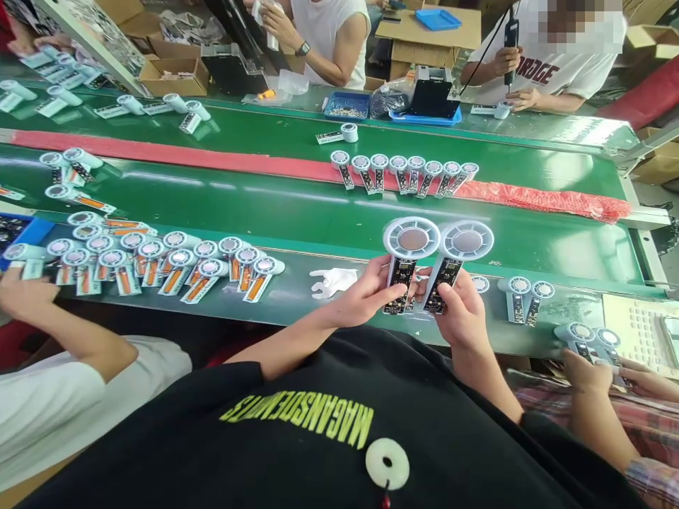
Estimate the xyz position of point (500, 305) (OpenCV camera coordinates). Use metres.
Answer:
(0.428, 0.183, 0.526)

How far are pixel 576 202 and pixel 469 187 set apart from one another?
377mm

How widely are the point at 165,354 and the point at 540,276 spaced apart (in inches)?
46.23

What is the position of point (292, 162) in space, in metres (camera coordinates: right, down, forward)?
(-0.152, -0.413, 0.796)

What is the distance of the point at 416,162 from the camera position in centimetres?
68.4

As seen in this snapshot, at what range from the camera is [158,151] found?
873mm

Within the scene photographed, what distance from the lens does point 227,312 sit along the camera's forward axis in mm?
645

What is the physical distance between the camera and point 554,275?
59.1 centimetres

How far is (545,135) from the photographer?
762mm

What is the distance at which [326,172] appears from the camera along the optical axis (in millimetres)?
744

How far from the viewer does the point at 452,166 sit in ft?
2.156

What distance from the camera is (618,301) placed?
501 mm

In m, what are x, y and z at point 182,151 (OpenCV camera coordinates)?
(-0.518, -0.463, 0.857)

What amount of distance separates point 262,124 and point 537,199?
3.545 ft

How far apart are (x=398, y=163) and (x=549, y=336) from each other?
0.783m

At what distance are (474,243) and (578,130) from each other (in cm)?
118.4

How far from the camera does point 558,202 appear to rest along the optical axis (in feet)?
2.076
